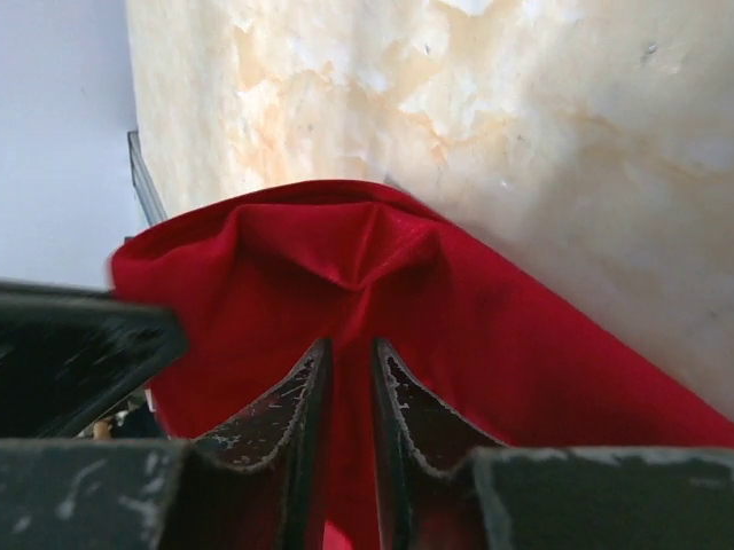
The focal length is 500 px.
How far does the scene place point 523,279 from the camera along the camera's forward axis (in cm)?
10.9

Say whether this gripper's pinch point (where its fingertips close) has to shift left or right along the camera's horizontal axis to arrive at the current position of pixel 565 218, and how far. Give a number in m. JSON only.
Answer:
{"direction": "right", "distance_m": 0.044}

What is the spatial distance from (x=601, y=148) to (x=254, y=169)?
19.3 centimetres

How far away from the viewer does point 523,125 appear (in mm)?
103

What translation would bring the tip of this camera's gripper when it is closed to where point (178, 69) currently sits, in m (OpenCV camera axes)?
(-0.128, -0.166, 0.198)

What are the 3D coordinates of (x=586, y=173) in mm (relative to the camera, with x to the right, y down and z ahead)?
(41, -19, 93)

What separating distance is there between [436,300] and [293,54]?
11.7cm

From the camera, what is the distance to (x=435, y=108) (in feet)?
0.41

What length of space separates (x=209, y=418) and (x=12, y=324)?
52 millimetres

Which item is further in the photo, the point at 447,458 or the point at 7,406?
the point at 7,406

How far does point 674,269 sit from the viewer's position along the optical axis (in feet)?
0.27

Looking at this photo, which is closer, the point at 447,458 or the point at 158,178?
the point at 447,458

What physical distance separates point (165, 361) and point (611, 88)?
0.11m

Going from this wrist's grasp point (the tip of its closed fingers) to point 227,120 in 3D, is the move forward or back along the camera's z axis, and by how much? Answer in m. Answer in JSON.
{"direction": "forward", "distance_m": 0.124}

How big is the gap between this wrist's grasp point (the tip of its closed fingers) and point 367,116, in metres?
0.07

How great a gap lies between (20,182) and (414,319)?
2.077 ft

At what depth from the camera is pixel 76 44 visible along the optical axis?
1.700 feet

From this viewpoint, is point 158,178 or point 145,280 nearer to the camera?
point 145,280

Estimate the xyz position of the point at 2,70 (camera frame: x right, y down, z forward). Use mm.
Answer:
(-375, -211, 504)

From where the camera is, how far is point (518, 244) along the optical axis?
0.11 meters

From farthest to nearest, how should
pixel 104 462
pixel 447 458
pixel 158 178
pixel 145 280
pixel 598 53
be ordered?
pixel 158 178, pixel 145 280, pixel 598 53, pixel 447 458, pixel 104 462

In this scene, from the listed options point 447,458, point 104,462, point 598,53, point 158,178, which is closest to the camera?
point 104,462

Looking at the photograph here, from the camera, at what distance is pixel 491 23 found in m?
0.10

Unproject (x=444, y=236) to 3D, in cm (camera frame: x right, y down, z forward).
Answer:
(1.9, -1.0, 12.4)

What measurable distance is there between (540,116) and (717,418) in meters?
0.06

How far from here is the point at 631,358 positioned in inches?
3.58

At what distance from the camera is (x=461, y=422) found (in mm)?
85
